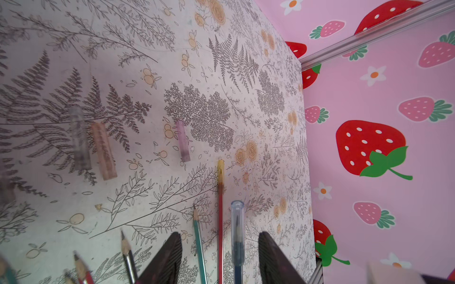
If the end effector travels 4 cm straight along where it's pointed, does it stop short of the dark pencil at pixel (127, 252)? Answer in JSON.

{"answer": false}

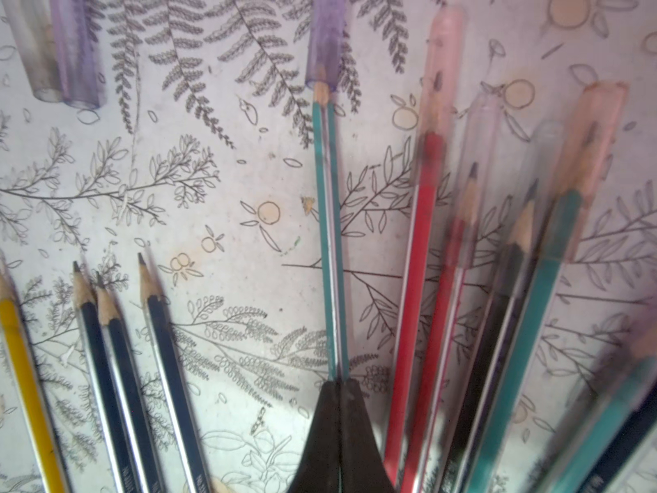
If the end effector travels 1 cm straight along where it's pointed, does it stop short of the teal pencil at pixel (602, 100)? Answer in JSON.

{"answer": true}

